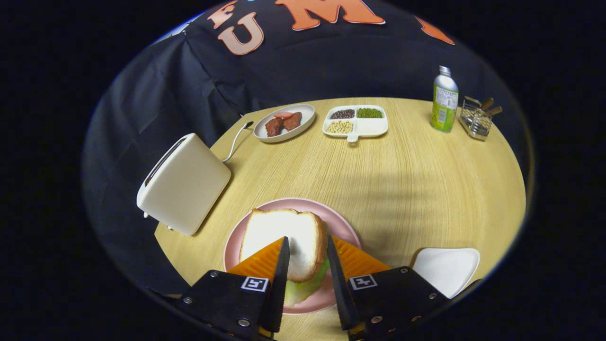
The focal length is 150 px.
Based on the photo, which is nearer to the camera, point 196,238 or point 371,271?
point 371,271

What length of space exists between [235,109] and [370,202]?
1055mm

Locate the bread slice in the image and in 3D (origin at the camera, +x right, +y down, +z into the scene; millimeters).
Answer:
(279,232), at (-31, 69, 157)

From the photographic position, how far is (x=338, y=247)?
4.58 inches

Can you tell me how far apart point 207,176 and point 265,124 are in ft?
0.979

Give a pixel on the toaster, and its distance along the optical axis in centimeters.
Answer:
(182, 184), 23.9 centimeters

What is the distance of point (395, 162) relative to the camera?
252 millimetres

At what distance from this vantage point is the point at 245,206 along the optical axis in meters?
0.293

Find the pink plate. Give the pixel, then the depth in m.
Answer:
(343, 227), 0.176 m

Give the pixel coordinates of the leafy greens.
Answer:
(298, 290)

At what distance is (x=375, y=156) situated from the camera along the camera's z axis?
27.8cm

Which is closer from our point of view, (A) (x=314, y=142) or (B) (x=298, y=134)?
(A) (x=314, y=142)

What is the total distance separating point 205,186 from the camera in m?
0.291

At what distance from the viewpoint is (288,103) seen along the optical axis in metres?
0.789

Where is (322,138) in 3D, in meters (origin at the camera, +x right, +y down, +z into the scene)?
(0.036, -0.109, 0.368)

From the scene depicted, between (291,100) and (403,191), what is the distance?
2.562 ft

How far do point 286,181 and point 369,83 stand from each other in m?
0.554

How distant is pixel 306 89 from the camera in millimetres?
644

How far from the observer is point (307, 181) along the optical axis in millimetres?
289

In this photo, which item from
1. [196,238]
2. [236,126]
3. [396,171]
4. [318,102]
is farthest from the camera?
[236,126]

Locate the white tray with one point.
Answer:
[447, 270]

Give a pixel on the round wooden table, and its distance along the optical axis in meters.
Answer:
(402,180), 0.224 meters

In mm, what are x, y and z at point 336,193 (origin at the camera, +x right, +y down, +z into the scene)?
(47, 31, 252)
